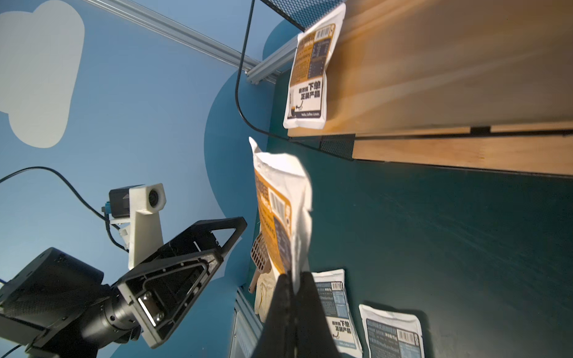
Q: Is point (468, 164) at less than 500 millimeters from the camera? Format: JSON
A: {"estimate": true}
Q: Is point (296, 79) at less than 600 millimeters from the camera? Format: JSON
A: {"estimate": true}
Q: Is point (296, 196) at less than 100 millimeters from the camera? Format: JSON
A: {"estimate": true}
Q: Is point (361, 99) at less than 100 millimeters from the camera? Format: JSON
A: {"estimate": false}
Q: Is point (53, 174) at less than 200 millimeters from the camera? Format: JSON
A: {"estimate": false}
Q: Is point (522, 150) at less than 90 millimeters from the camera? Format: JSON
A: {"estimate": false}
